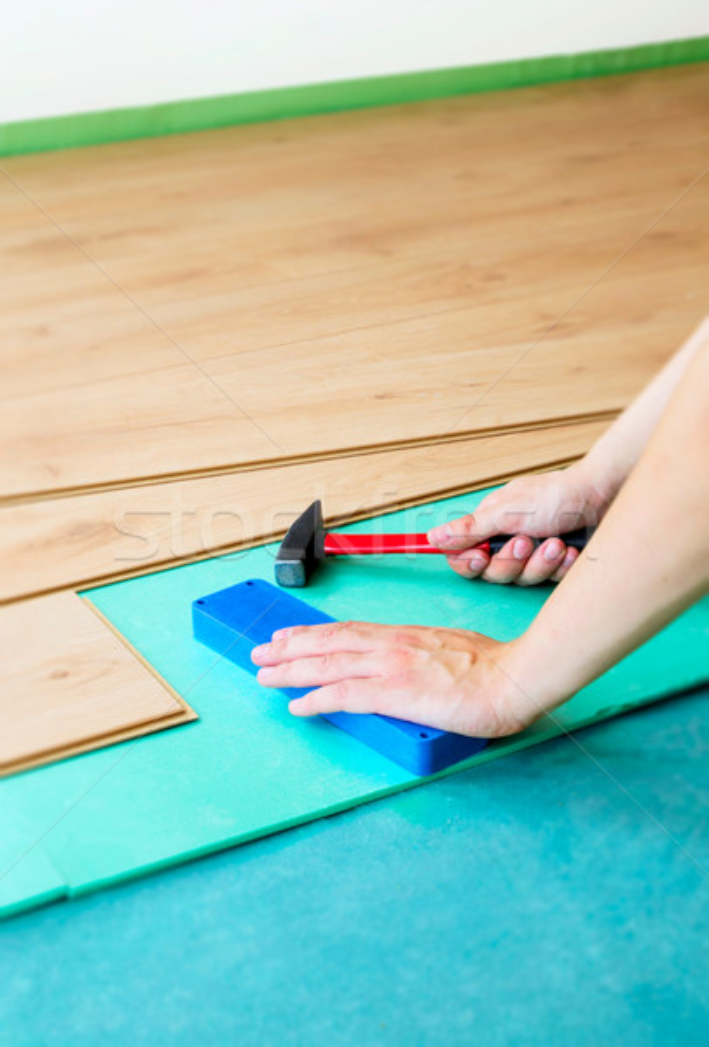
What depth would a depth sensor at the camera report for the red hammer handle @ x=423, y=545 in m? 1.30 m
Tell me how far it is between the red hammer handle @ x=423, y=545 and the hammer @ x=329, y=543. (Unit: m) 0.07 m
